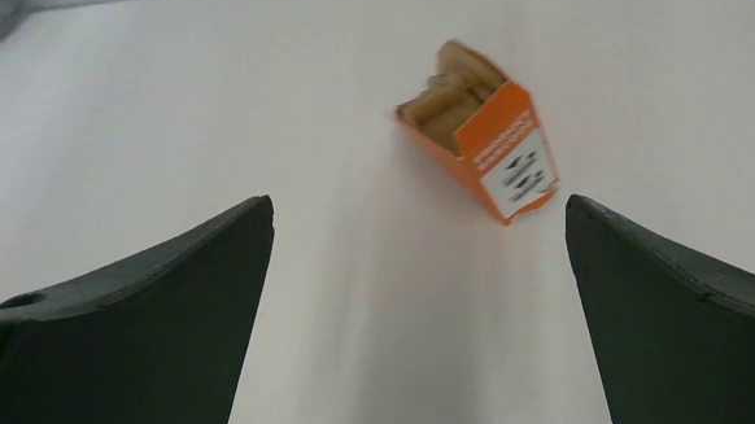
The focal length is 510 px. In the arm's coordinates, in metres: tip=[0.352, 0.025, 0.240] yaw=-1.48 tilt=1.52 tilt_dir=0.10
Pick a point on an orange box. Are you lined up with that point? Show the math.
Orange box: pixel (502, 160)
Going straight down, the gripper lands at: (488, 374)
Offset right in the image ≈ 0.025 m
Offset up in the image ≈ 0.094 m
Image right, in the arm's axes = (cos(yaw), sin(yaw)) = (cos(-1.48), sin(-1.48)) = (0.091, -0.996)
Image up, in the arm's axes = (-sin(yaw), cos(yaw)) = (0.996, 0.091)
Move = offset right × image right + offset up × image up = 0.025 × (0.091, -0.996) + 0.094 × (0.996, 0.091) = (0.096, -0.016) m
New position = tip + move = (0.352, 0.025) + (0.096, -0.016) = (0.448, 0.009) m
Length of the move = √(0.096² + (-0.016)²) = 0.097 m
Lined up (within 0.02 m)? 0.097 ≥ 0.02, so no
